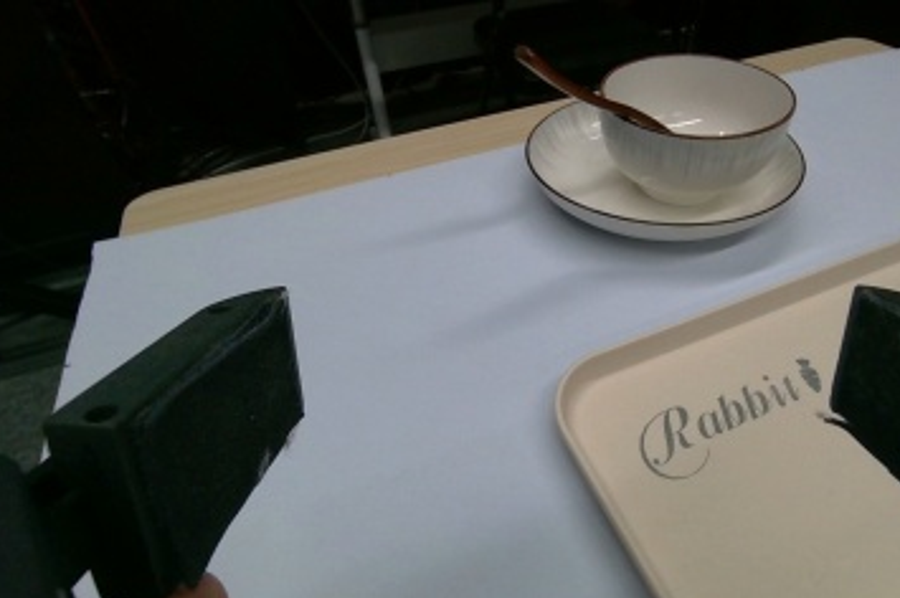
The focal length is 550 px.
the white bowl at <716, 97> span across (centimeters) = 10.2
range the spoon at <619, 107> to the white bowl at <716, 97> (centimeters) = 10.6
the saucer vs the spoon closest = spoon
